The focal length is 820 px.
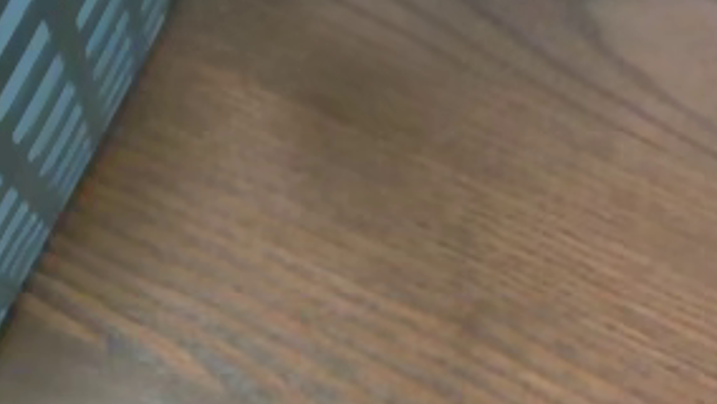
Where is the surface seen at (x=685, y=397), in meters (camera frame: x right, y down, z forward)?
(0.158, 0.096, 0.402)

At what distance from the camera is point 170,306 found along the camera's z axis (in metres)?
0.373

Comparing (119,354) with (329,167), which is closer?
(119,354)

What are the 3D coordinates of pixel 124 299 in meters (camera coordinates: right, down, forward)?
(-0.108, 0.045, 0.370)

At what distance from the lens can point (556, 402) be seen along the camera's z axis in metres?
0.392

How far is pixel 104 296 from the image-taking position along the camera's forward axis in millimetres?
369

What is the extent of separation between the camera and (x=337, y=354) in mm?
380

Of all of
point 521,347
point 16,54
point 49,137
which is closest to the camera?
point 16,54

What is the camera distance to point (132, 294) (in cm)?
37.1

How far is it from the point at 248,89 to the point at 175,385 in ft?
0.476

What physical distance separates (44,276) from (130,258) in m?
0.040

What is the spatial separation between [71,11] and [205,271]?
0.600 ft

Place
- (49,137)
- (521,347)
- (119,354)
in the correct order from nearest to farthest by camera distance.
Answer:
1. (49,137)
2. (119,354)
3. (521,347)

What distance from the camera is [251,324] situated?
1.236ft

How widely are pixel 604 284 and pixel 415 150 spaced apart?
11.4 centimetres

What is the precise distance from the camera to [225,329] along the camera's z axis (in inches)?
14.74

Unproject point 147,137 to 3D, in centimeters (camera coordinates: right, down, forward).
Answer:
(-10.1, -3.0, 38.8)

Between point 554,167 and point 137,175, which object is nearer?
point 137,175

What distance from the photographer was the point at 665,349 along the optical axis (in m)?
0.406

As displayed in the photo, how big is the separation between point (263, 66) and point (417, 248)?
0.116 meters

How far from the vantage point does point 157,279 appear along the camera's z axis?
0.375 m

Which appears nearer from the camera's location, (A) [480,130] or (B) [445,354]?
(B) [445,354]

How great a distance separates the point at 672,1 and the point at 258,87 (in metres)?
0.223
